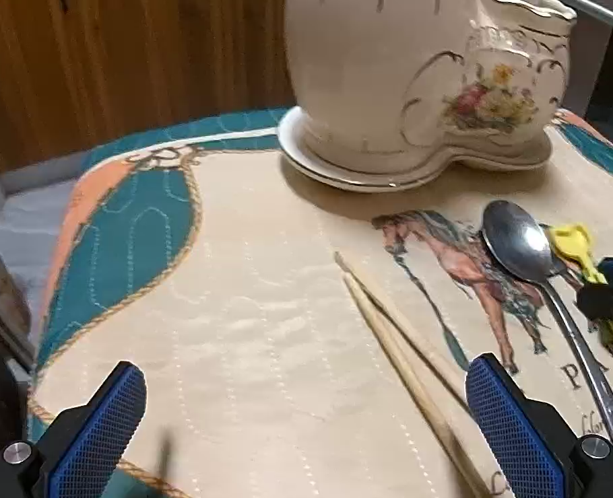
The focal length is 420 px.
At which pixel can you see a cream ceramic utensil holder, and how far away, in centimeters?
(375, 41), 15.3 centimeters

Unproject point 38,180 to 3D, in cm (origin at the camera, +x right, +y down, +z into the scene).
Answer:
(-79.3, -20.4, 103.3)

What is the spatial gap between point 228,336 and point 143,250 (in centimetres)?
6.5

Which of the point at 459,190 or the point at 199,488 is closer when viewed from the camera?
the point at 199,488

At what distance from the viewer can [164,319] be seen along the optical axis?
0.550 feet

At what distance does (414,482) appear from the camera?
0.12m

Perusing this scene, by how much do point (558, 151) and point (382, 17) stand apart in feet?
0.69

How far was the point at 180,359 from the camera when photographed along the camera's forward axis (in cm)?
15.5

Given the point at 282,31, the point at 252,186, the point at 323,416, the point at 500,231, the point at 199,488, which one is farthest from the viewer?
the point at 282,31

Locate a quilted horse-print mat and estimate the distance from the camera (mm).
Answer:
[274,276], 187 mm

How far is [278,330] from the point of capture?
0.550 feet

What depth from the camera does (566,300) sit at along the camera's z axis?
6.99 inches

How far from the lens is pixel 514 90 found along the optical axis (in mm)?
188

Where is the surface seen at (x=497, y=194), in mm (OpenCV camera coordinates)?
(116, -33, 234)

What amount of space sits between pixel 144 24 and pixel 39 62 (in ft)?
0.95

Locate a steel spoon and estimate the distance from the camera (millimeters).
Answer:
[517,243], 192 millimeters

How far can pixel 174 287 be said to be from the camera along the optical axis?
18.0cm

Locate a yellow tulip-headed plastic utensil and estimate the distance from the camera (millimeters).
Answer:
(567, 239), 201 millimeters

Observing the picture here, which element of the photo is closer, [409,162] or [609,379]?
[609,379]

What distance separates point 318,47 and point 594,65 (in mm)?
536

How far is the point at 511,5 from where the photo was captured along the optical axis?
163mm
